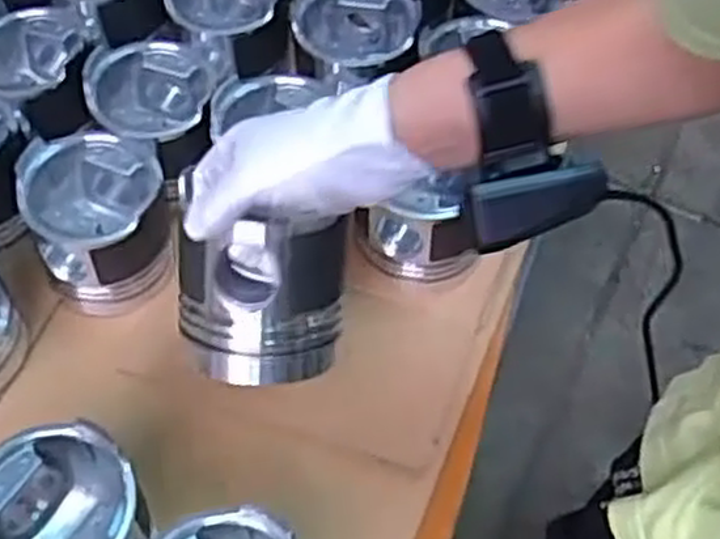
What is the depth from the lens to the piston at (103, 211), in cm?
69.3
